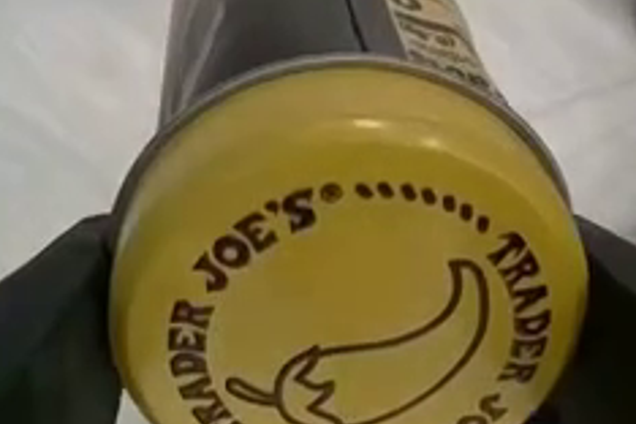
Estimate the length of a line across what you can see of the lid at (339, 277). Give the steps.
Physical size ≈ 4.6 cm
Endpoints: (115, 277), (585, 277)
Size in pixels = 585 - 115 = 470 px
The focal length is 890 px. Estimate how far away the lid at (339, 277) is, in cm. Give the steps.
Distance from the camera = focal length × physical size / size in pixels = 890 × 4.6 / 470 = 8.7 cm
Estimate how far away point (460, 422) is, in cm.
9.3
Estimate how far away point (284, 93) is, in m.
0.083
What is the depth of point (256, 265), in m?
0.082
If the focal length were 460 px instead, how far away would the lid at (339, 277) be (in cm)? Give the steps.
Distance from the camera = focal length × physical size / size in pixels = 460 × 4.6 / 470 = 4.5 cm
